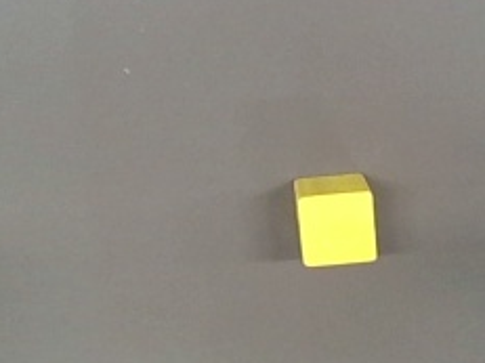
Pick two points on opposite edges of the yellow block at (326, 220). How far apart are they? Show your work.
True size ≈ 5.0 cm
Endpoints: (299, 223), (375, 216)
Size in pixels = √((375 - 299)² + (223 - 216)²) = 76 px
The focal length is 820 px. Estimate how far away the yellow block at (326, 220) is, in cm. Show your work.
Distance = focal length · true size / size in pixels = 820 · 5.0 / 76 = 53.9 cm
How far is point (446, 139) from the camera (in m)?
0.58
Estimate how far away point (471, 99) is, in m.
0.57
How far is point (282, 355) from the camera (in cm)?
61.0
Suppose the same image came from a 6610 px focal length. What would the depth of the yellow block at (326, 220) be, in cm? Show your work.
Distance = focal length · true size / size in pixels = 6610 · 5.0 / 76 = 434.9 cm
